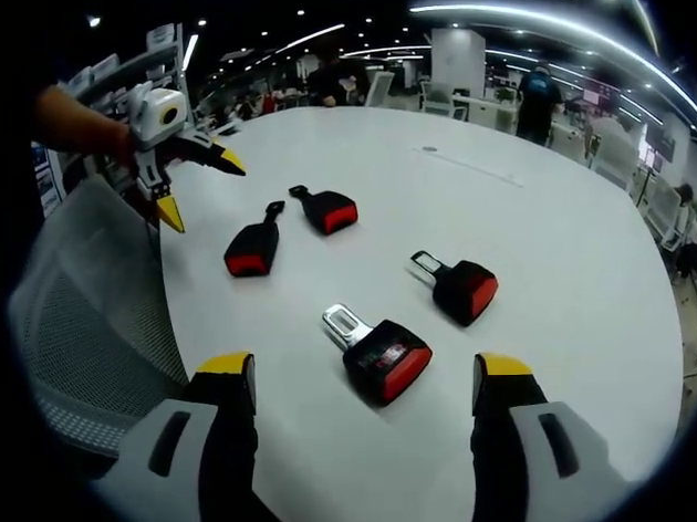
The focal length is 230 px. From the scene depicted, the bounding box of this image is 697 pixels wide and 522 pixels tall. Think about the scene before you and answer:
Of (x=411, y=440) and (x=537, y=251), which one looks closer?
(x=411, y=440)

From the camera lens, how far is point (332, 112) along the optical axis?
1242 millimetres

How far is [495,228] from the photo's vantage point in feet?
0.895

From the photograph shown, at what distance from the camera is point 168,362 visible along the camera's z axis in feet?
0.599

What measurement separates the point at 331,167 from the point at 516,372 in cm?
48.3

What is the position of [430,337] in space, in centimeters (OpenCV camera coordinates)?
(6.8, 6.4, 17.8)

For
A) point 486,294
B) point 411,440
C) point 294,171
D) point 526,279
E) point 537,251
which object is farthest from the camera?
point 294,171

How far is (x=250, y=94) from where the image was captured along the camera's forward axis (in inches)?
174.43

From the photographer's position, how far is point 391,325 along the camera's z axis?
0.162 metres

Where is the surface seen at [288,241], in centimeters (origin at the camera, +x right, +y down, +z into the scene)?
(-7.7, -2.5, 29.2)

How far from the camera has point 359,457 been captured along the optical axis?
0.116 m

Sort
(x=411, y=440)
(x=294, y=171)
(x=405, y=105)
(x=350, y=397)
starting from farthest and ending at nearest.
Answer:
(x=405, y=105) → (x=294, y=171) → (x=350, y=397) → (x=411, y=440)

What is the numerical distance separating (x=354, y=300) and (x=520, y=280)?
0.597ft

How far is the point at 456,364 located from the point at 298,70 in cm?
664.4

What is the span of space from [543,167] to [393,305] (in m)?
0.656

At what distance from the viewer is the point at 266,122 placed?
1315 mm

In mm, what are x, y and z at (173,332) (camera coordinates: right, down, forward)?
(-203, 83, 206)

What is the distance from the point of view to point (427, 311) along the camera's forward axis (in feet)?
0.649

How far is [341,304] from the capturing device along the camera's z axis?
204 mm

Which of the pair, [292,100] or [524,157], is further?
[292,100]

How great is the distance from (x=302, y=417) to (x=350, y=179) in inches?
15.00

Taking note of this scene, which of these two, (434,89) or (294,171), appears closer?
(294,171)

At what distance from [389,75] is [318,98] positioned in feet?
2.014
